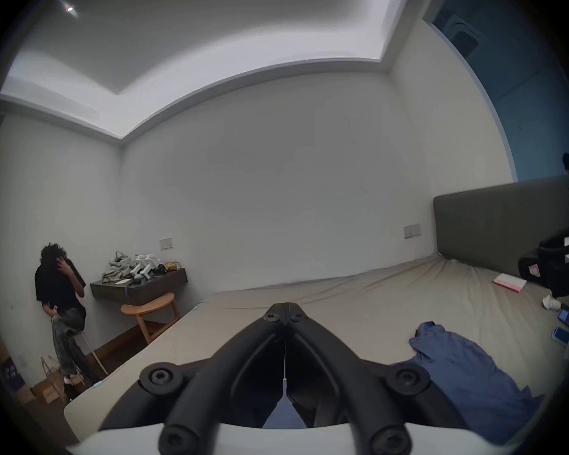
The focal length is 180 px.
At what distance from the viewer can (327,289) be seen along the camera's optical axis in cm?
112.8

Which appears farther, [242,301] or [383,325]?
[242,301]

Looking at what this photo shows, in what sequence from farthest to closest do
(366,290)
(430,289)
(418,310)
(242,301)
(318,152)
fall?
(318,152) → (242,301) → (366,290) → (430,289) → (418,310)

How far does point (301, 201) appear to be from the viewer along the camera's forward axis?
1.321 metres

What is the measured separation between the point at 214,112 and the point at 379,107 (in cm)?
152.4

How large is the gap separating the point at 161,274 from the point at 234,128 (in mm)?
1403

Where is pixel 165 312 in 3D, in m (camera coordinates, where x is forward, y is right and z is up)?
(1.438, -1.233, -0.885)

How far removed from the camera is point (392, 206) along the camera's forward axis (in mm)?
1240

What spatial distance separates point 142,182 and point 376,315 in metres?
2.322

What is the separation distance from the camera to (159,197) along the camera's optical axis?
57.77 inches

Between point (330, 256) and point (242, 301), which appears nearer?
point (242, 301)

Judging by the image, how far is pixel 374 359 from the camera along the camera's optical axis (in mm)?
432

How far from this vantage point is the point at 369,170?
4.106 ft

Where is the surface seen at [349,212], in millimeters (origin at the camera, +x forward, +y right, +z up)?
(1284, 494, 111)

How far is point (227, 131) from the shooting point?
53.80 inches

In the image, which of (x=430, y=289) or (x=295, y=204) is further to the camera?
(x=295, y=204)

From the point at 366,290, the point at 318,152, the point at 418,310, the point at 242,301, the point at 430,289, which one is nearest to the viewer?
the point at 418,310

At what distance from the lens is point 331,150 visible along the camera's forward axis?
50.38 inches

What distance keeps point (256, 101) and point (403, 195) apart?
1505 millimetres

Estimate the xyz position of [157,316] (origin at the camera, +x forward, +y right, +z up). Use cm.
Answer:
(145.6, -138.2, -97.6)

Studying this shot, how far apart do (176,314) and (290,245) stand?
1.072m

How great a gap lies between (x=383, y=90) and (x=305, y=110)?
83.6 centimetres

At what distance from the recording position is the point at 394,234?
1247 mm
